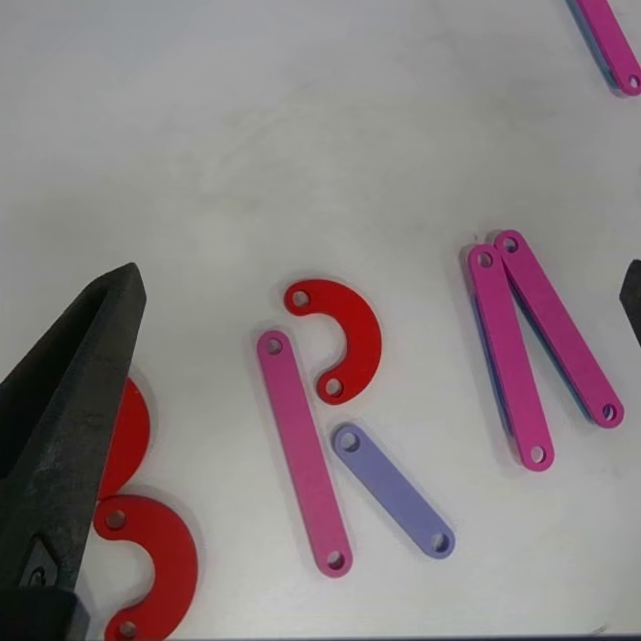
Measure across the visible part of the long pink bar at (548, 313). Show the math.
Real span ≈ 13.0 cm
Edge pixels: (501, 232), (614, 425)
Span in the image = √((614 - 501)² + (425 - 232)²) = 224 px
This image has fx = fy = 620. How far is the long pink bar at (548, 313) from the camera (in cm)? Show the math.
Distance = focal length × real span / span in the image = 620 × 13.0 / 224 = 36.0 cm
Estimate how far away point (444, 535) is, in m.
0.33
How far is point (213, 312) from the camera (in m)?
0.33
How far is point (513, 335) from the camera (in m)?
0.35
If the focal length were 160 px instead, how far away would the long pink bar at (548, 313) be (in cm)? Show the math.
Distance = focal length × real span / span in the image = 160 × 13.0 / 224 = 9.3 cm
